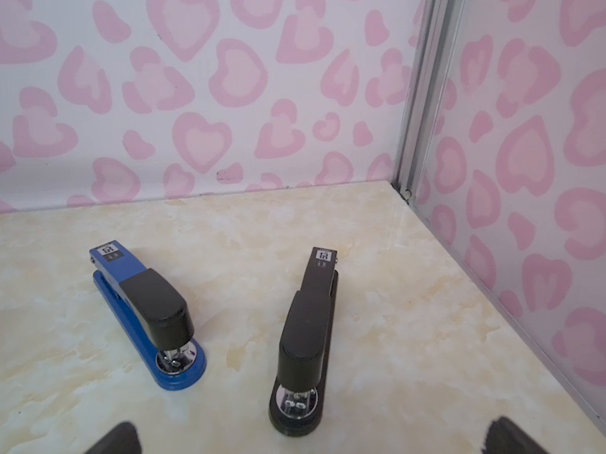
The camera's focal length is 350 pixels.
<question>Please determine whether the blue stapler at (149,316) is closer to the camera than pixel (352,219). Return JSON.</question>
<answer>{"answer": true}</answer>
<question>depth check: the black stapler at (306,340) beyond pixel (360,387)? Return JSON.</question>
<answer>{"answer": false}</answer>
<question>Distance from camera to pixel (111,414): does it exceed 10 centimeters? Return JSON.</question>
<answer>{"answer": true}</answer>
